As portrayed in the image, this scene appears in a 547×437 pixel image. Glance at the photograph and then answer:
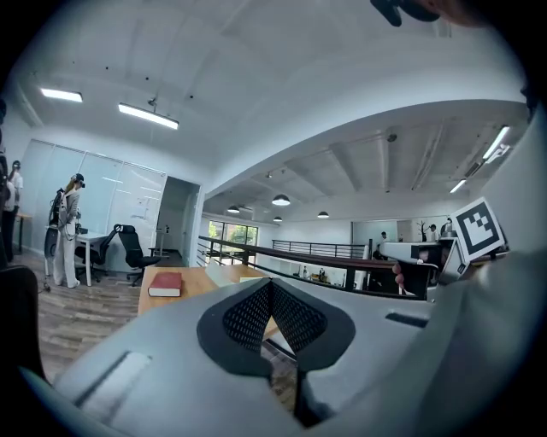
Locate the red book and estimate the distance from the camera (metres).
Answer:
[166,285], 0.509 metres

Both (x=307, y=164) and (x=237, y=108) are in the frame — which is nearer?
(x=237, y=108)

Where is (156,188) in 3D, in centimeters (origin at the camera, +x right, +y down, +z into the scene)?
(-260.2, -63.3, 231.8)

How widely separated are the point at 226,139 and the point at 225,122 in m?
0.534

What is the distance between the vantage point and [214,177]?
305.6 centimetres

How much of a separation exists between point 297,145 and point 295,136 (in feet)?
0.413

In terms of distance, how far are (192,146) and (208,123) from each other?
813mm

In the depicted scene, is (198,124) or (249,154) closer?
(249,154)

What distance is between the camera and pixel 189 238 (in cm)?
300.1

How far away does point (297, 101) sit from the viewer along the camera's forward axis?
1470 millimetres

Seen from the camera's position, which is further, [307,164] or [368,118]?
[307,164]

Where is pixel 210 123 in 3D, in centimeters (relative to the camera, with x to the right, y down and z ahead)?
(-143.5, -218.9, 248.1)

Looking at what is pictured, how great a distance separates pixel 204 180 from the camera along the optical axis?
314.2cm

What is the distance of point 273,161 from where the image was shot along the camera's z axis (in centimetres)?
165.5

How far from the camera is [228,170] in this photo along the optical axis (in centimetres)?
248.4

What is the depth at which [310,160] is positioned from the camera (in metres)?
3.919

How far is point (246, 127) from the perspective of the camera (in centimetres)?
241.5

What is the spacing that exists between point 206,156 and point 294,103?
2.710 meters
